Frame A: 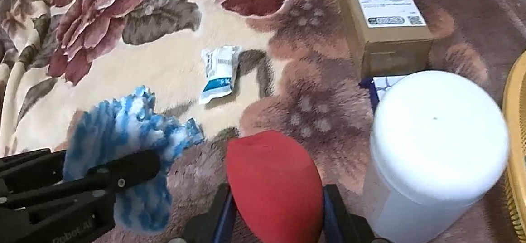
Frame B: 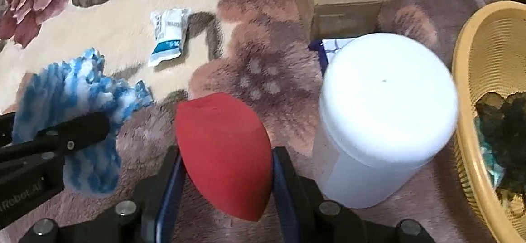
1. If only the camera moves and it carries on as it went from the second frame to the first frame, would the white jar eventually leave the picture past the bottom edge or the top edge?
the bottom edge
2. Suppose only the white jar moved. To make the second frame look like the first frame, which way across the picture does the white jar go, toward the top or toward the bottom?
toward the bottom
